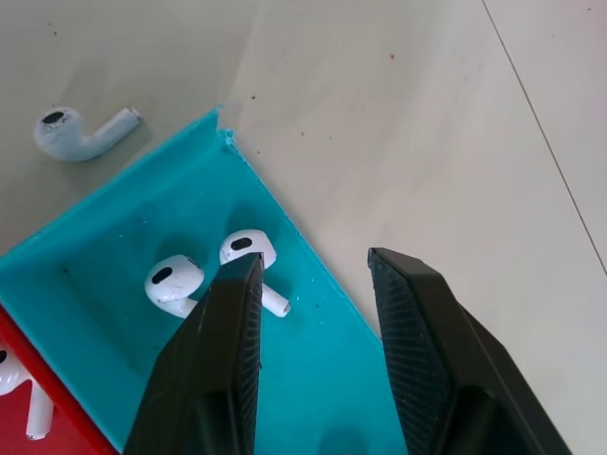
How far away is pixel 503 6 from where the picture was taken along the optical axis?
0.234m

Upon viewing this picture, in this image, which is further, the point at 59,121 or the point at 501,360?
the point at 59,121

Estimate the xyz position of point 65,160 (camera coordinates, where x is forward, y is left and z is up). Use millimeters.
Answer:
(169, 105, 29)

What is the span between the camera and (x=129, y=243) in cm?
17.5

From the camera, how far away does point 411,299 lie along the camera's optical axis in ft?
0.243

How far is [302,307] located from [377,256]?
0.105m

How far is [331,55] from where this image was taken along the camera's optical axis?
212 millimetres

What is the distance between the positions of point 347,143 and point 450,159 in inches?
2.39

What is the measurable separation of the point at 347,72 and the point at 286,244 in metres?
0.100

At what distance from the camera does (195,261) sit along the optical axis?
180 millimetres

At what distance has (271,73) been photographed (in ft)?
0.667

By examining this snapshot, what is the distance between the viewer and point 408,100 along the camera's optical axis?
220 millimetres

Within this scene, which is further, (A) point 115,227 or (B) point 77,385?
(A) point 115,227

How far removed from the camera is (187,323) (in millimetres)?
69

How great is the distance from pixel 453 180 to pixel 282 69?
0.367 ft

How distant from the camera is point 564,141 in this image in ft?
0.784

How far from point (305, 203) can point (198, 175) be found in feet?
0.178

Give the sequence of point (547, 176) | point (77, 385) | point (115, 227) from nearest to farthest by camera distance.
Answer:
point (77, 385) → point (115, 227) → point (547, 176)

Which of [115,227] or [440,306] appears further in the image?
[115,227]

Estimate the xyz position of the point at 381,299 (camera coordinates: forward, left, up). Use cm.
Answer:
(9.6, -1.9, -1.7)

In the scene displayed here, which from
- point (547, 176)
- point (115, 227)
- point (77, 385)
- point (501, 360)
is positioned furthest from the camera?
point (547, 176)

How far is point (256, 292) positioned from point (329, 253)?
0.387 ft

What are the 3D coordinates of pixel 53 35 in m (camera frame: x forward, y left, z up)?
(0.179, 0.116, 0.090)
